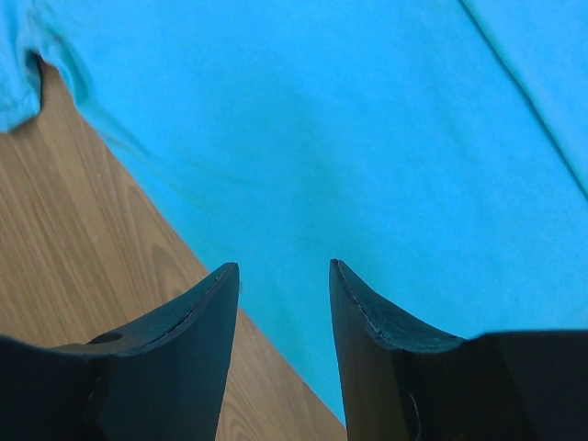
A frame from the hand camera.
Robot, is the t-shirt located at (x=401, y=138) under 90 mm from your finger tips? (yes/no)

no

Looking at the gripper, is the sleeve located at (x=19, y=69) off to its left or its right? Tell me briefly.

Confirmed: left.

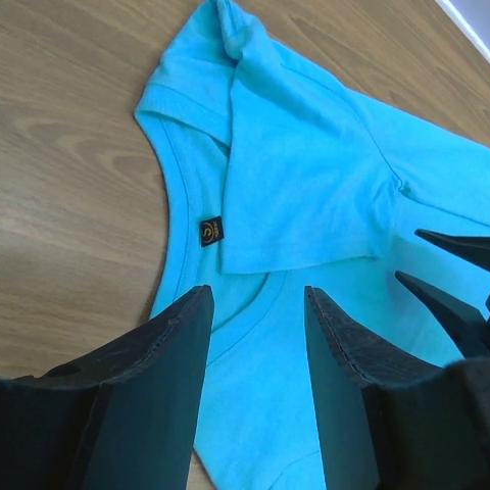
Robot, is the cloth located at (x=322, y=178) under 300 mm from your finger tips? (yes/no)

yes

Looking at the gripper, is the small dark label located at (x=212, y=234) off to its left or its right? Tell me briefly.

Confirmed: left.

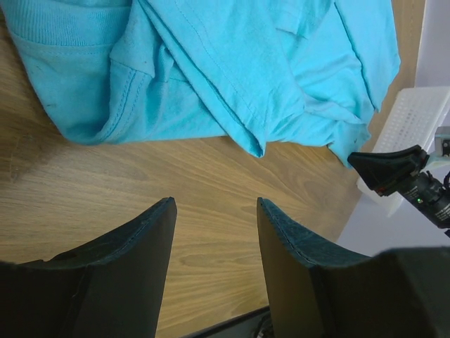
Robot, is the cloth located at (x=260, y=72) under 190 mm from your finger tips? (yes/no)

yes

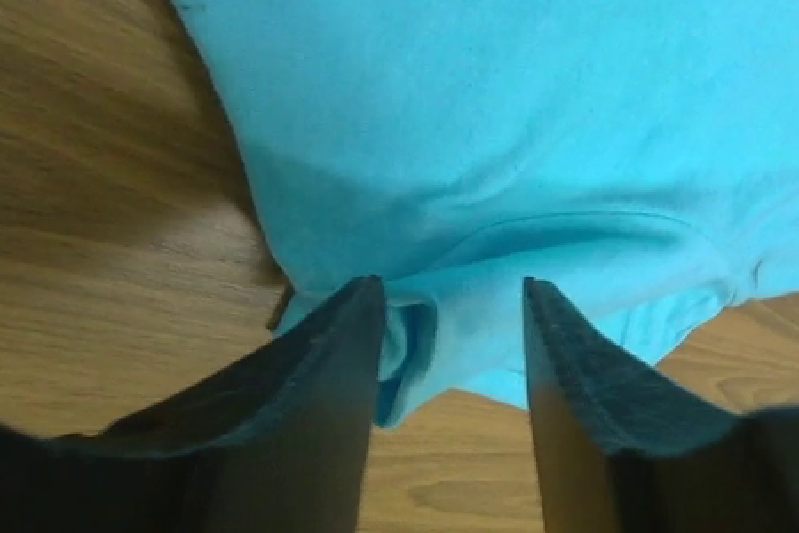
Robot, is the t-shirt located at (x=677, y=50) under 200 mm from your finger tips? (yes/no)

yes

